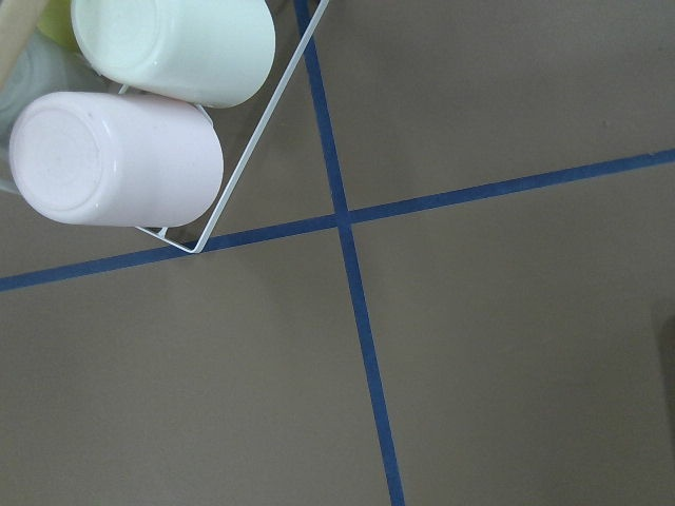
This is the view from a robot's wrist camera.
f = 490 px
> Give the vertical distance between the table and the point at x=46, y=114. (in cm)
16.1 cm
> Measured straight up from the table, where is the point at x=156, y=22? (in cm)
15.7 cm
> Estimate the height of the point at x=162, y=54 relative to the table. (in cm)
15.2 cm
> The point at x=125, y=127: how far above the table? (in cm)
15.2 cm
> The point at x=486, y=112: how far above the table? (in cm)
0.0 cm
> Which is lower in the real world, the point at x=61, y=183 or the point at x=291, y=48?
the point at x=291, y=48
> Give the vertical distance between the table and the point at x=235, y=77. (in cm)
10.7 cm
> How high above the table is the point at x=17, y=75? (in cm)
15.5 cm
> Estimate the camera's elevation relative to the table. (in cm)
36.6 cm
